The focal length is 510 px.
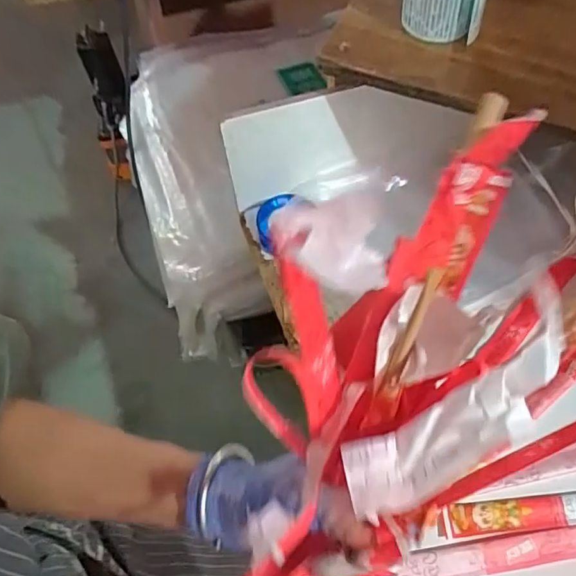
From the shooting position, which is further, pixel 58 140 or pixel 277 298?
pixel 58 140

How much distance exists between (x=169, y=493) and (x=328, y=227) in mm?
186

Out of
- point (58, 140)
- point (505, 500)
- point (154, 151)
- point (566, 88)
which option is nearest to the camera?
point (505, 500)

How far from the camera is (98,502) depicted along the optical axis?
307mm

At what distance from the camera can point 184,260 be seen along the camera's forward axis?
75.7 centimetres

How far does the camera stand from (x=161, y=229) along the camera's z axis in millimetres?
799

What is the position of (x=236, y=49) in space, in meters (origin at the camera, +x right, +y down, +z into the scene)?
(-0.079, -0.404, 1.026)

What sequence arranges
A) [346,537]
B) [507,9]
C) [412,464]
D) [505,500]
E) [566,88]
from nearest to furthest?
[412,464] < [346,537] < [505,500] < [566,88] < [507,9]

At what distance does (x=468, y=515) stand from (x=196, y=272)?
0.483 meters

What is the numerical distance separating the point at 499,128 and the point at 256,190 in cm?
40.4

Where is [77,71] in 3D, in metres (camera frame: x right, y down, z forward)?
(-0.593, -0.598, 1.749)

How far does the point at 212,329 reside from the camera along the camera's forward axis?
776 mm

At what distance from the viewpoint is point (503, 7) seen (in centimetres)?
54.6

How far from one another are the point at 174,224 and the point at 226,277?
5.64 inches

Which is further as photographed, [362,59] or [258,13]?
[258,13]

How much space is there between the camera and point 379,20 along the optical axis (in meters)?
0.544

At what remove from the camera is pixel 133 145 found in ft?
3.233

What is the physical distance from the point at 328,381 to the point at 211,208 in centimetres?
59.9

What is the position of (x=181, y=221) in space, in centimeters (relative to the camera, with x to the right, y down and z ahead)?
(-15.1, -8.6, 82.4)

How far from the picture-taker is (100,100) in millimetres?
1280

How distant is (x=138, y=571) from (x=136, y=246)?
1.040m

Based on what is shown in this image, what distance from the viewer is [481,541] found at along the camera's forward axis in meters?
0.384

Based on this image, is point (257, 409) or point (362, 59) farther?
point (362, 59)
